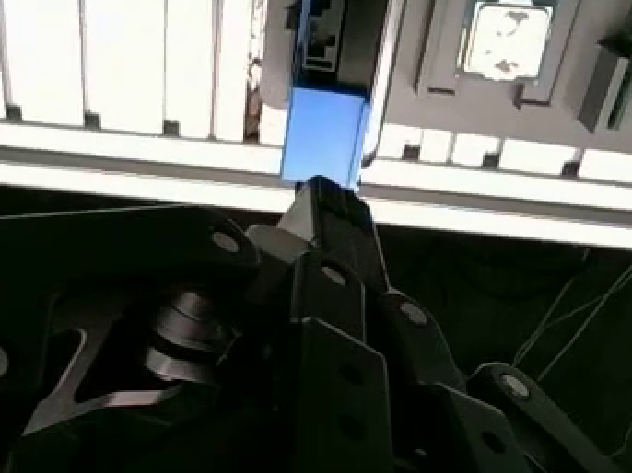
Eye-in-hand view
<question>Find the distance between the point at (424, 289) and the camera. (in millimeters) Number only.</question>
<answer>1375</answer>
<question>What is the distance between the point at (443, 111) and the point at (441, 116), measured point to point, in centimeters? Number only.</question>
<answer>0.3</answer>
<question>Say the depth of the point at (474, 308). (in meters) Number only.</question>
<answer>1.398</answer>
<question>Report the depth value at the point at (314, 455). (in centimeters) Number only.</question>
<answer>7.6</answer>
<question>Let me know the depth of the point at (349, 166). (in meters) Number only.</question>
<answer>0.199</answer>
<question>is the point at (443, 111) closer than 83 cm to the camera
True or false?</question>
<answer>true</answer>
